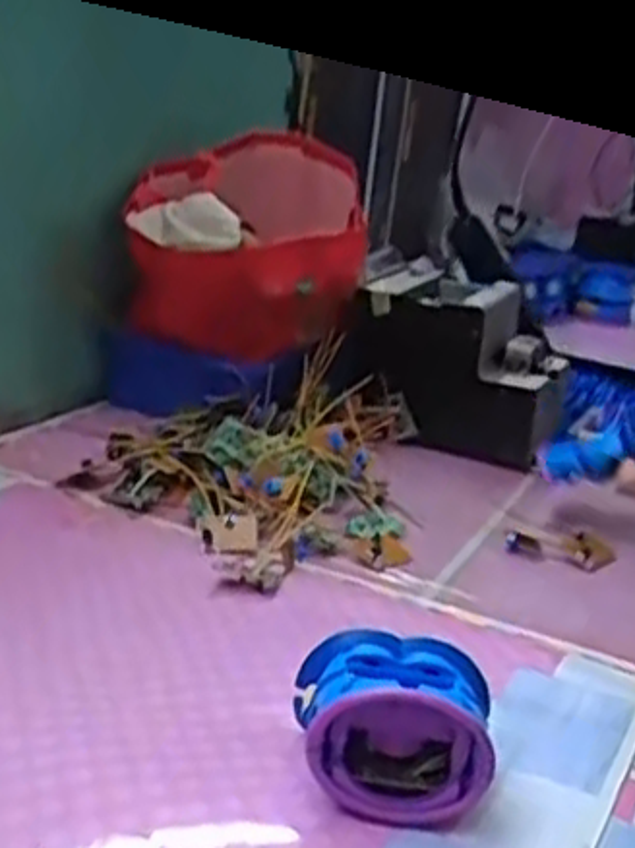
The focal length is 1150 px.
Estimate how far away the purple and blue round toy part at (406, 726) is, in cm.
54.8
